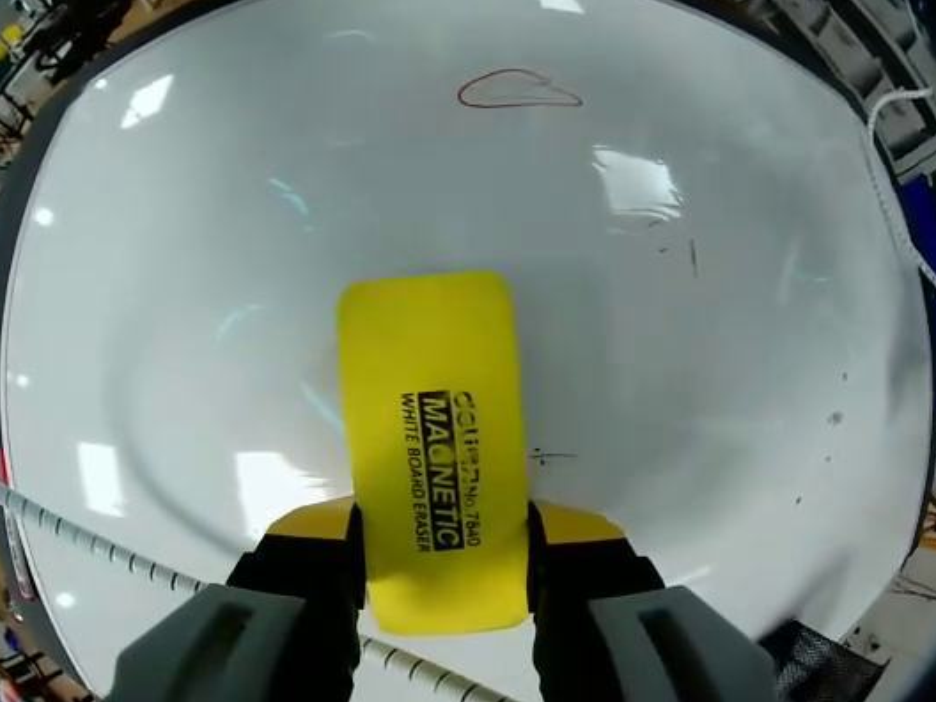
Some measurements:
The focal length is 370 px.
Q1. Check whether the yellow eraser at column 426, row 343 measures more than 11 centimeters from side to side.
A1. No

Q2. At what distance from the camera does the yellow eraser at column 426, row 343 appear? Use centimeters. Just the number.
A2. 9.7

